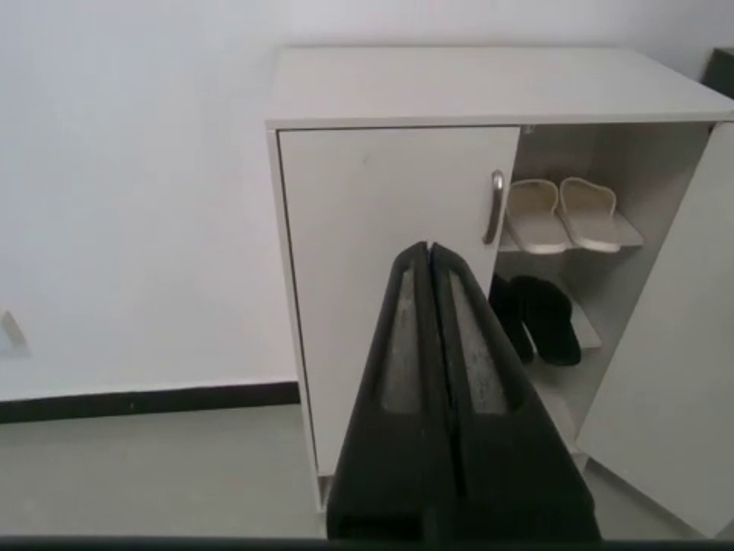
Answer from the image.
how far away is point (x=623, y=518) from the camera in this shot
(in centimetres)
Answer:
approx. 93.1 centimetres
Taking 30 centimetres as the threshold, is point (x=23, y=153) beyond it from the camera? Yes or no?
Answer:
yes
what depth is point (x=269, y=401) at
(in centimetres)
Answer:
approx. 109.1 centimetres
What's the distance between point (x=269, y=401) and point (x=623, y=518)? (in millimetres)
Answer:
approx. 747 millimetres
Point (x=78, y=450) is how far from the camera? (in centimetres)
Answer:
approx. 102.7 centimetres
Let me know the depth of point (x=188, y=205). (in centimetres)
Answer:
approx. 79.4 centimetres
